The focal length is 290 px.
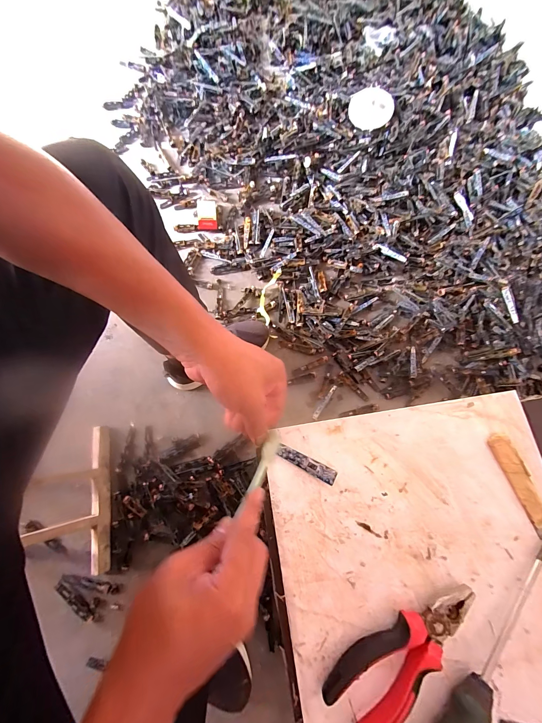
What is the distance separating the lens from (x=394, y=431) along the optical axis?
32.5 cm

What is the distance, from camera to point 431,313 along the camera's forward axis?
33.28 inches

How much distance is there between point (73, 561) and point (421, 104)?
168.0cm

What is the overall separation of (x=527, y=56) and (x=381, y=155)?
639mm

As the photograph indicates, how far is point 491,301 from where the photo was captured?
0.839 meters

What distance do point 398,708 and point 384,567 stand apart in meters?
0.099

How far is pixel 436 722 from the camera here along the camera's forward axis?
0.250 meters

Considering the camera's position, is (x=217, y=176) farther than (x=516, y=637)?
Yes

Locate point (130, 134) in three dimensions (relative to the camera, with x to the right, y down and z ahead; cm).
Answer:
(-48.6, -78.6, 101.7)

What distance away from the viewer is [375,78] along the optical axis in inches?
42.72

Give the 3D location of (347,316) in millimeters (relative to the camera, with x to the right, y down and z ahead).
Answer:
(217, -129, 835)

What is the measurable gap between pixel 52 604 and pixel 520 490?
0.854 metres

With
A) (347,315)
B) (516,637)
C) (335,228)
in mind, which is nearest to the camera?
(516,637)

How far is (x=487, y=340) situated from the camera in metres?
0.831

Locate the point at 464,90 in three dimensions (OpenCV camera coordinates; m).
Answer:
(0.689, -0.965, 1.045)

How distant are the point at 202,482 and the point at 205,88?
128.3cm

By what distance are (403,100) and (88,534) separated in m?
1.606

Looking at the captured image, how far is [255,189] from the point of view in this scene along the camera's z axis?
0.950 metres

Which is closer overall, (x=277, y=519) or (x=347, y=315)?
(x=277, y=519)

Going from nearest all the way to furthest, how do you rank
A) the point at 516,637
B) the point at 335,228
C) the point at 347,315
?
1. the point at 516,637
2. the point at 347,315
3. the point at 335,228

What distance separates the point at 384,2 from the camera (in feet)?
3.976

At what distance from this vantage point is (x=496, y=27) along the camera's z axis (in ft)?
3.613
